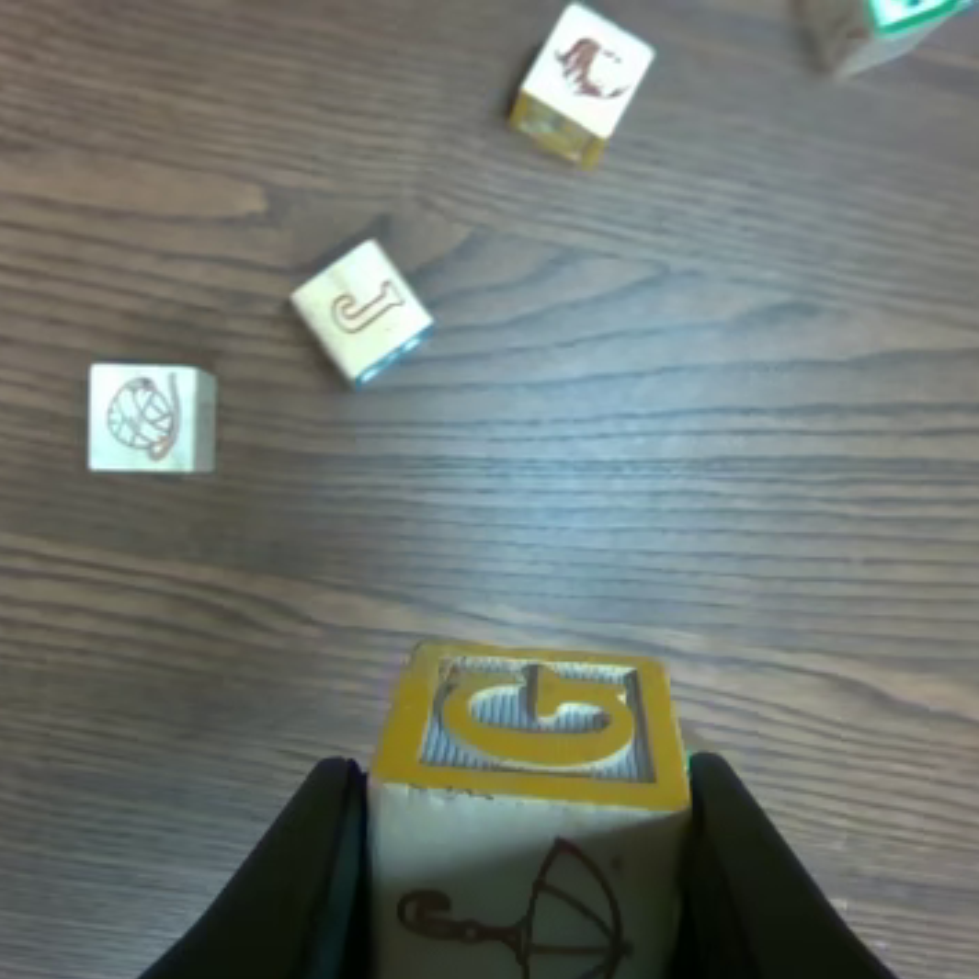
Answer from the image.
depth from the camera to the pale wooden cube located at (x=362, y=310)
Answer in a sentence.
The distance between the lens and the pale wooden cube located at (x=362, y=310) is 10.1 inches.
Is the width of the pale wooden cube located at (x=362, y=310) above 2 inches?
nope
